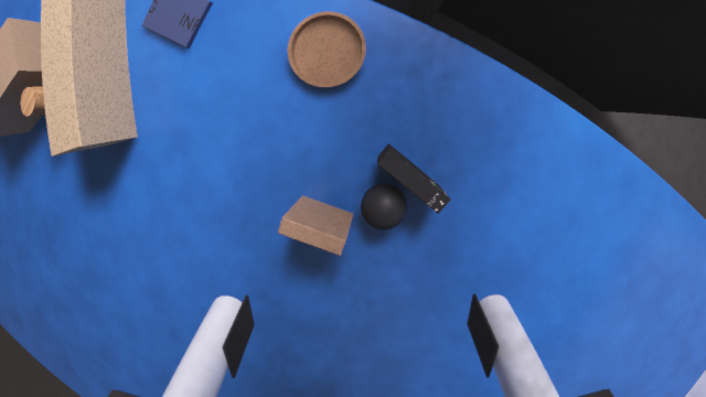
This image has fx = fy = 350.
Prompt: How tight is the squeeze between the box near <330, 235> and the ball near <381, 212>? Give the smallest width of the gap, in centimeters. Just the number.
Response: 1.0

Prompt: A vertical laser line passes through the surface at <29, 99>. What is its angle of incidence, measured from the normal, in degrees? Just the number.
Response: 2

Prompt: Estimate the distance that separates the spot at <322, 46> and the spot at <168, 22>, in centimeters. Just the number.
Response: 16.2

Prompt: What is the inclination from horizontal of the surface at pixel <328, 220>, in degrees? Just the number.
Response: 90

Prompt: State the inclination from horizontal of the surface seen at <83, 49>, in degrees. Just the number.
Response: 90

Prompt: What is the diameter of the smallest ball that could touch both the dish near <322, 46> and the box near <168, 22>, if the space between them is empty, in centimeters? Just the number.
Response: 9.4

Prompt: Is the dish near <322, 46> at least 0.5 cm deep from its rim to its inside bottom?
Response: yes

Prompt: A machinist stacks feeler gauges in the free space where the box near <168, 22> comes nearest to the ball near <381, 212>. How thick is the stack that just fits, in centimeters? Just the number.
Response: 22.2

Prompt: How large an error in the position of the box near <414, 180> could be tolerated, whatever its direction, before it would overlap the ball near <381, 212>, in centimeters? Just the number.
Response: 0.8

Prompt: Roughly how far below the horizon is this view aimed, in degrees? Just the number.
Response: 76

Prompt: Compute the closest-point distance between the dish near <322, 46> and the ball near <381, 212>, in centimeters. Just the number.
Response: 9.1

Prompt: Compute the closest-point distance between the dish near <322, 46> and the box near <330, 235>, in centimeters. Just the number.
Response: 10.0

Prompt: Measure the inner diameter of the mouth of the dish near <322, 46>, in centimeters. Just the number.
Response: 6.1

